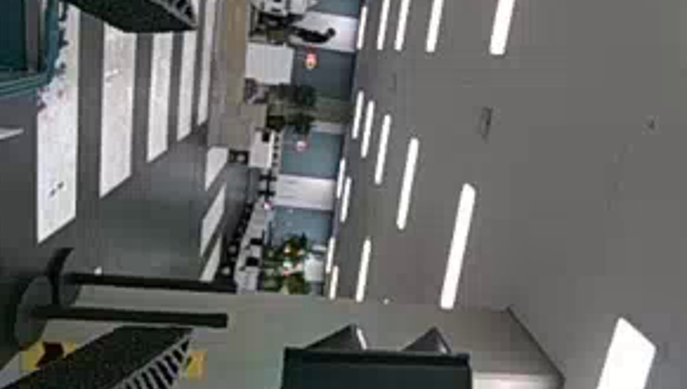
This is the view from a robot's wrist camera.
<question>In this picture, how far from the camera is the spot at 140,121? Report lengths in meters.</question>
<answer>3.843 m.</answer>
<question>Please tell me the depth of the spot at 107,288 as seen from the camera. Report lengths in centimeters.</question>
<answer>324.2 cm.</answer>
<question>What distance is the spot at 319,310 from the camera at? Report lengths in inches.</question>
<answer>127.6 in.</answer>
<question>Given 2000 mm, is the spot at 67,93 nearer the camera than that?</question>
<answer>No.</answer>
